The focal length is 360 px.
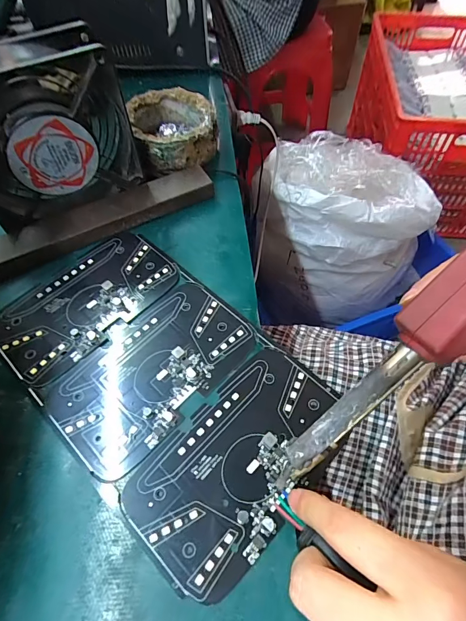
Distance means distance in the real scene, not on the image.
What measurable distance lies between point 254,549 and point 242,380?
0.300 ft

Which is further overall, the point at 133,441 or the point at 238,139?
the point at 238,139

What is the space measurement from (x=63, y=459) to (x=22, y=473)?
24mm

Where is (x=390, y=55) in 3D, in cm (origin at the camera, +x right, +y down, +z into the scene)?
(57.1, -92.2, 132.0)

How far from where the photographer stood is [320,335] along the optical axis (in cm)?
40.3

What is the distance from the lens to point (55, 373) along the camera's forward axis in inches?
9.46

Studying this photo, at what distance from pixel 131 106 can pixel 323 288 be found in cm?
58.0

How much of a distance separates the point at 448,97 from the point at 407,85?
0.14 metres

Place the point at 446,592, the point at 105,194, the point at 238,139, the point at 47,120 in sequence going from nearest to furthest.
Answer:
the point at 446,592 < the point at 47,120 < the point at 105,194 < the point at 238,139

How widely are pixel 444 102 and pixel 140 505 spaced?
148.1 cm

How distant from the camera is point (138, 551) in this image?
190mm

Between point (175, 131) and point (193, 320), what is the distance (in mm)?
193

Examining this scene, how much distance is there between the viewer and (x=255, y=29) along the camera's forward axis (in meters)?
0.94

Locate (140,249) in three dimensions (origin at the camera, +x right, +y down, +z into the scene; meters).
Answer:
(-0.074, -0.050, 0.294)

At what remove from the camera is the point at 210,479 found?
0.21 m

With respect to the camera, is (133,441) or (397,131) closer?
(133,441)

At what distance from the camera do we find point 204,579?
0.596ft

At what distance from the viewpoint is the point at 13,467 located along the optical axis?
0.21 metres

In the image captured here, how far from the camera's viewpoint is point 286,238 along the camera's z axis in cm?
74.1

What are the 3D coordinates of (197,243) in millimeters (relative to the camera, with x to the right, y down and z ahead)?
(-29, -55, 301)

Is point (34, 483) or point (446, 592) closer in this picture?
point (446, 592)

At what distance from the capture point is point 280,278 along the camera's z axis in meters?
0.84

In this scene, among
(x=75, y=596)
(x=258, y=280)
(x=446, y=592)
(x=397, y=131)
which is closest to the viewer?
(x=446, y=592)
